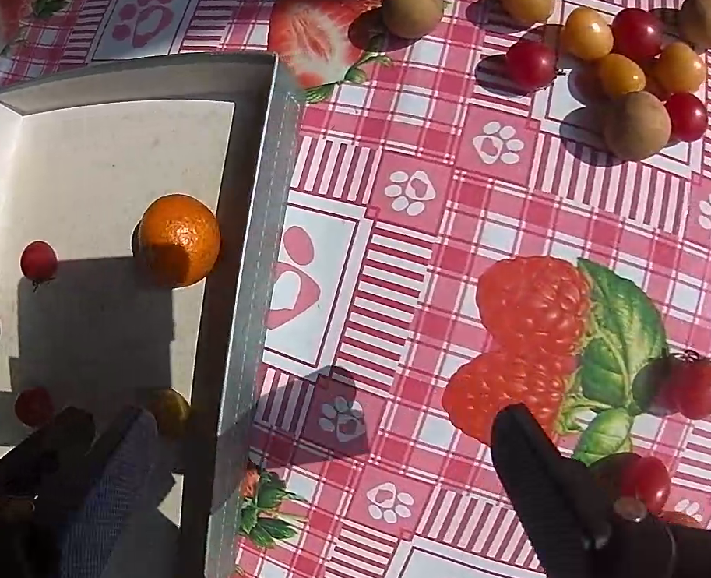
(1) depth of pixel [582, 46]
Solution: 15.7 centimetres
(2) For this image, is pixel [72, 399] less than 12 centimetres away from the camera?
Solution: No
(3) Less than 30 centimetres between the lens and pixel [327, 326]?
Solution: Yes
